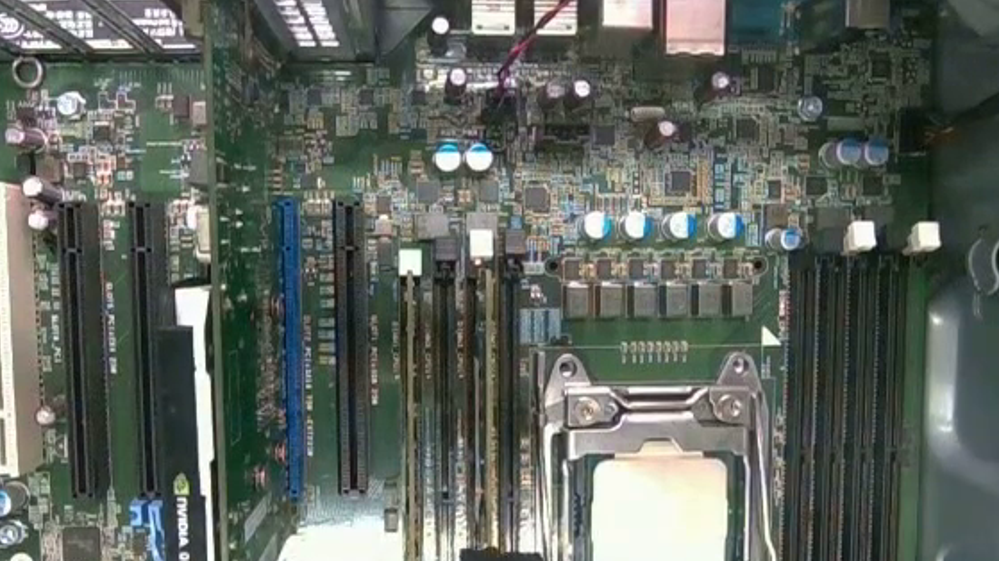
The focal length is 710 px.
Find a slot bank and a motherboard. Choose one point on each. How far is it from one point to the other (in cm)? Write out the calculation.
Slot bank: at (842, 443), depth ≈ 22.7 cm
Motherboard: at (333, 156), depth ≈ 21.8 cm
Difference across the image ≈ 18.6 cm
Depth difference = 22.7 − 21.8 = 0.9 cm
Total distance = √(difference across the image² + depth difference²) = √(18.6² + 0.9²) = 18.6 cm
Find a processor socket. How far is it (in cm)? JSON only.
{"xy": [656, 517], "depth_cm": 22.2}
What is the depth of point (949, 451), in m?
0.226
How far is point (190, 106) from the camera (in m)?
0.215
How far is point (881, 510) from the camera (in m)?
0.229
